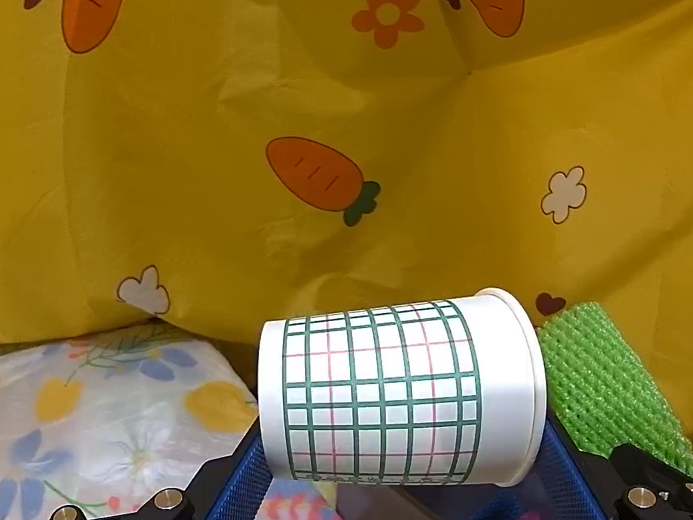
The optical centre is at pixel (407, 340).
### Could you estimate the x, y, z coordinates of the sponge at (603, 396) relative to the camera? I'd like them in inches, and the axes are x right, y down, z forward.
(3.8, 1.5, 6.9)

### Write the position of the white paper cup relative to the camera as x, y, z, in inches, using the axes x right, y down, z forward.
(0.3, 0.7, 4.0)

